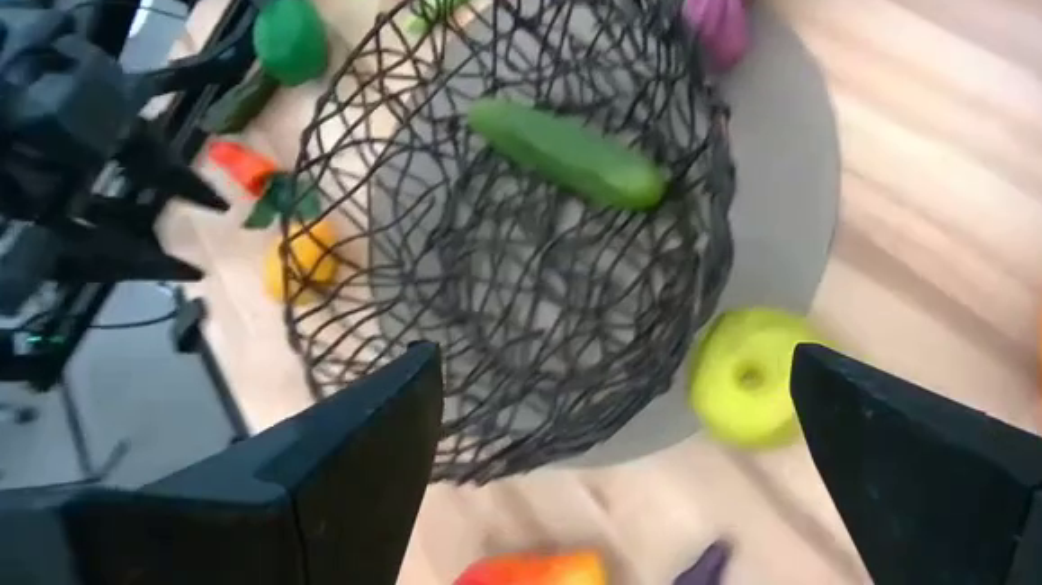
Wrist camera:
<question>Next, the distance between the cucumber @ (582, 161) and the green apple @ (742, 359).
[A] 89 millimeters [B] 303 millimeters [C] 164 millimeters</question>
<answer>C</answer>
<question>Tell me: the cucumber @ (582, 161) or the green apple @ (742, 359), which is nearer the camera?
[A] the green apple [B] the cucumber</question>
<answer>A</answer>
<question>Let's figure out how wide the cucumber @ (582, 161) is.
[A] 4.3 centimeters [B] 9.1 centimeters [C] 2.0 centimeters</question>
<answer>A</answer>
